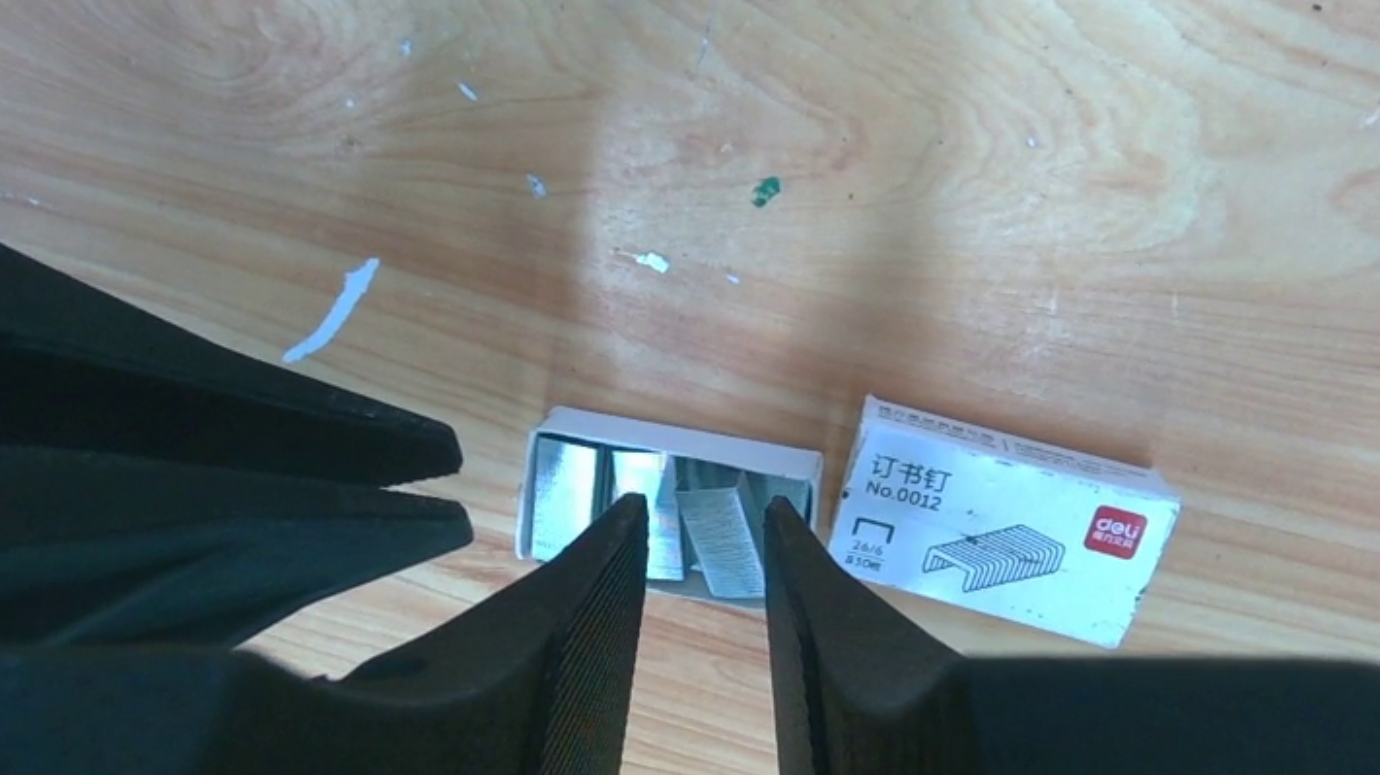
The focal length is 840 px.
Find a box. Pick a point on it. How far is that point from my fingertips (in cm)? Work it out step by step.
Where the fingertips would meet: pixel (703, 513), depth ≈ 14.9 cm
Box: pixel (1009, 525), depth ≈ 14.4 cm
Ahead = object depth - fingertip depth = 14.4 - 14.9 = -0.5 cm
Right of the fingertips ≈ 5.3 cm
Down from the fingertips ≈ 0.2 cm
Total distance = √(ahead² + right² + down²) = √((-0.5)² + 5.3² + 0.2²) = 5.3 cm
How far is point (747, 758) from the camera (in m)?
0.190
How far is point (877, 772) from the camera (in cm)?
4.7
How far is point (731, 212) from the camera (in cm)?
15.3
